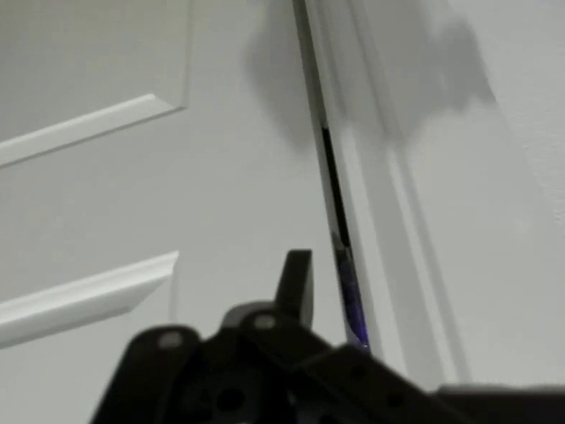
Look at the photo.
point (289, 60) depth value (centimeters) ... 56
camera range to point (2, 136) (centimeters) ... 66
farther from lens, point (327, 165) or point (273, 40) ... point (273, 40)
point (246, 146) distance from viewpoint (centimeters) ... 50
